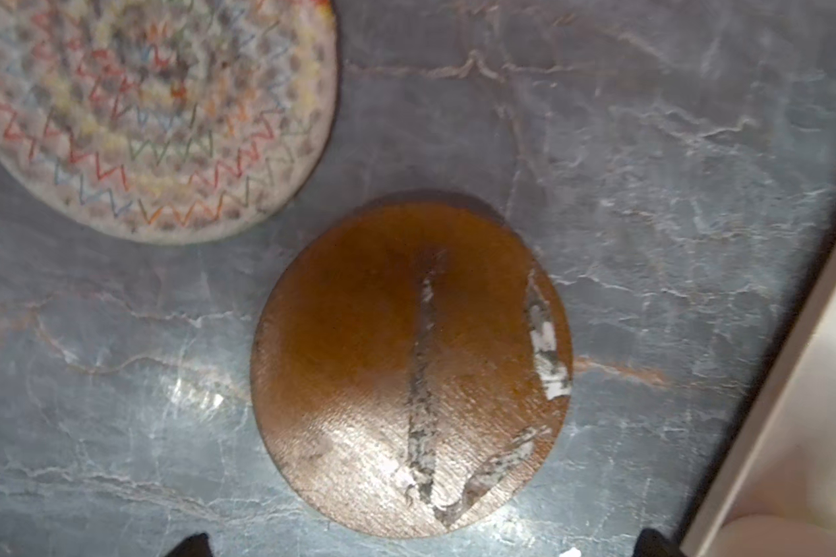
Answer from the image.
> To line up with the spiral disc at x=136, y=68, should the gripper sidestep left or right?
Left.
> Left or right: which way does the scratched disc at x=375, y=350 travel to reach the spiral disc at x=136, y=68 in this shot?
Left.
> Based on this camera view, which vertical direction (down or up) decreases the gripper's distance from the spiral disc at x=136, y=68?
Up.
